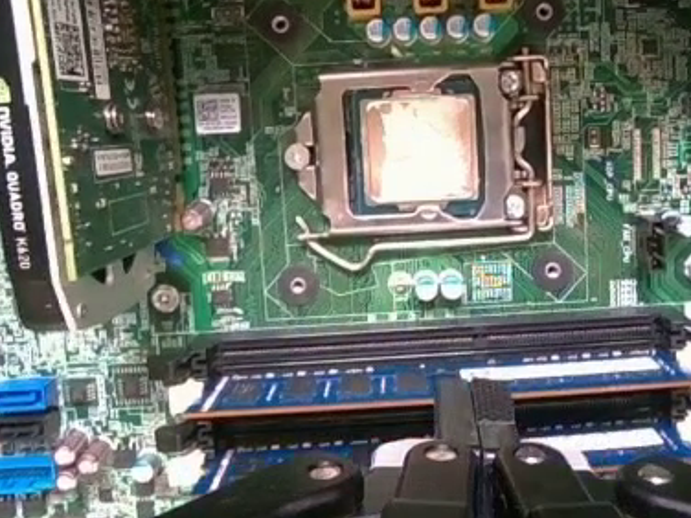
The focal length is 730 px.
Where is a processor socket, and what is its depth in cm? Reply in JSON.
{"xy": [434, 155], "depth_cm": 20.7}
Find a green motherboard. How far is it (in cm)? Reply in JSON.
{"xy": [438, 112], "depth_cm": 20.5}
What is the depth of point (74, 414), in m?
0.216
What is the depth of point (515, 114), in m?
0.208
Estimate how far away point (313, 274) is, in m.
0.213
